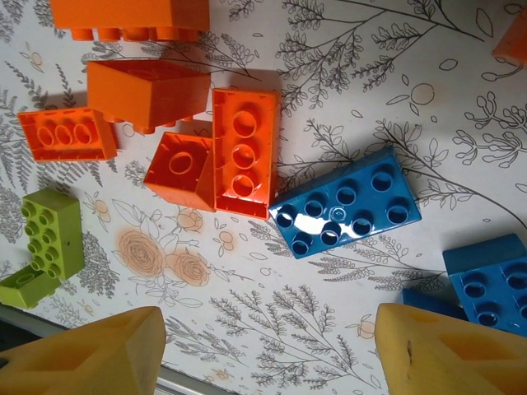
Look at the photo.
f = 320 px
- Which direction, right or left, takes the gripper closer to the blue lego located at (x=346, y=214)?
Options: left | right
- right
- Is the green lego located at (x=51, y=238) situated within 400 millimeters of the tips of the gripper's fingers, straight-line?
Options: No | Yes
- Yes
- would the green lego located at (x=51, y=238) travel farther from the camera or closer to it on its way to the blue lego located at (x=346, y=214)?
Options: farther | closer
- closer
